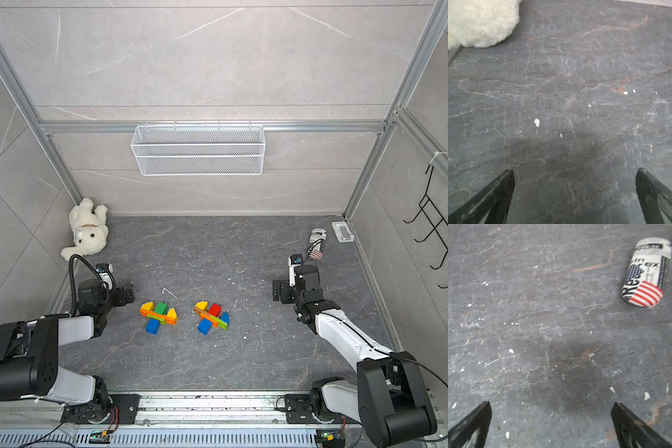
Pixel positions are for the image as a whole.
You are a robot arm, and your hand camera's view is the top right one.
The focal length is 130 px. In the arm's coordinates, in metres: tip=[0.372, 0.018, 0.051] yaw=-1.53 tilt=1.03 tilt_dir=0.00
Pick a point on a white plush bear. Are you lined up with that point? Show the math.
White plush bear: at (473, 23)
Spot straight below the gripper: (572, 181)
Error right in the picture ~ -0.132 m
Error up in the picture ~ 0.167 m
Picture right, in the arm's axes = (cos(yaw), sin(yaw)) = (cos(-1.53), sin(-1.53)) = (0.041, -0.999)
Picture up, in the arm's axes = (-sin(yaw), cos(yaw)) = (0.999, 0.041)
Move = error right * picture right + error up * picture up = -0.132 * (0.041, -0.999) + 0.167 * (0.999, 0.041) = (0.161, 0.139) m
Goal = tip + move = (0.372, 0.018) + (0.161, 0.139) = (0.533, 0.157) m
Length of the move = sqrt(0.161**2 + 0.139**2) = 0.213 m
Lined up (within 0.02 m)? 0.213 >= 0.02, so no
